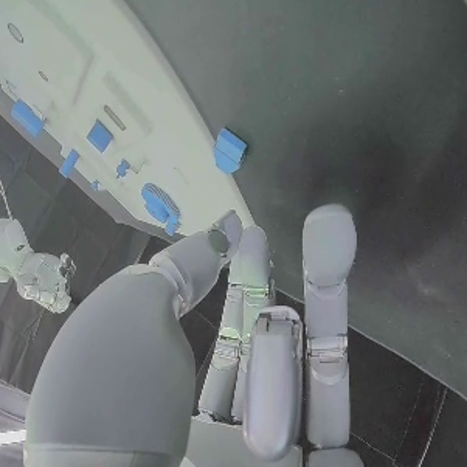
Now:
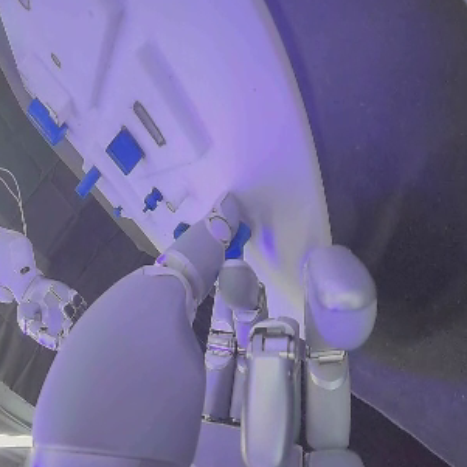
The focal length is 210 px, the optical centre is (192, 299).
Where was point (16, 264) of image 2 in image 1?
[11, 244]
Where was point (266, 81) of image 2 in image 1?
[170, 90]
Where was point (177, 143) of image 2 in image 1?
[132, 127]
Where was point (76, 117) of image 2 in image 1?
[56, 112]
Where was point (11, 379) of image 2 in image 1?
[7, 373]
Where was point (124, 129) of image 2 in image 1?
[98, 121]
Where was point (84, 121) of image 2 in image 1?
[63, 115]
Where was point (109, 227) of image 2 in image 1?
[86, 205]
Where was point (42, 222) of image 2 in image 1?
[22, 212]
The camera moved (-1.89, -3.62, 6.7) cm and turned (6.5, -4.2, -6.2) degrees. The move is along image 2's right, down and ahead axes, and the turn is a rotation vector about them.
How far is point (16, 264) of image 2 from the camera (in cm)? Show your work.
Same point in image 1: (11, 244)
Lens distortion: too large to triangulate
Depth ≈ 27.0 cm
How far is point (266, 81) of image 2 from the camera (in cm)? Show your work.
Same point in image 1: (170, 90)
Lens distortion: too large to triangulate
Depth ≈ 5.2 cm
